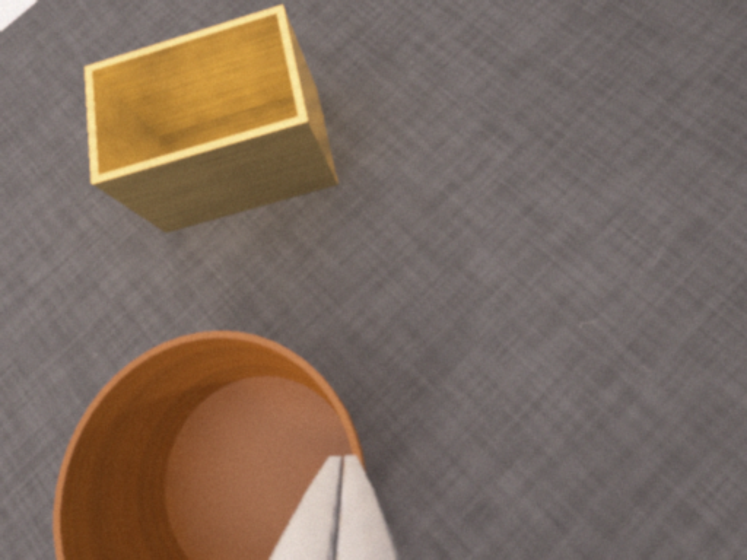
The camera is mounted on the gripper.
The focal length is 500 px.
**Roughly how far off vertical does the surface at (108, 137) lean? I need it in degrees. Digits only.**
0

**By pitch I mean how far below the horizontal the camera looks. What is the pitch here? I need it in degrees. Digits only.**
72

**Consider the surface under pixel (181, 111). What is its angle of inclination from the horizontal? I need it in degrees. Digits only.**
90

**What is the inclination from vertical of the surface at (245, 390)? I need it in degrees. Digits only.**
90

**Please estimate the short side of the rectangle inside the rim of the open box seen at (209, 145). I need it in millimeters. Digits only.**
53

